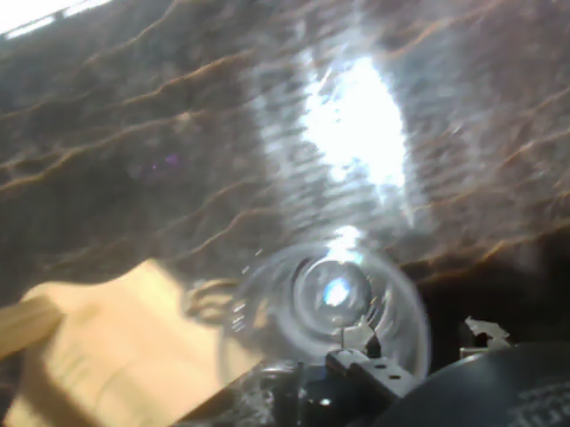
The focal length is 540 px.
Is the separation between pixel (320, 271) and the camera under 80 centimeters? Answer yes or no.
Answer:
Yes
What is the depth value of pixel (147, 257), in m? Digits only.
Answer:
0.349
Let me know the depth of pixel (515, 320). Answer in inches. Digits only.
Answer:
12.3
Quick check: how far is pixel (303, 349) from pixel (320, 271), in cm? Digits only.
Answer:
4.6
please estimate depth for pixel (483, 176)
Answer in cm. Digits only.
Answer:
31.7
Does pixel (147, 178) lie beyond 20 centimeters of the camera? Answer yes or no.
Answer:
Yes
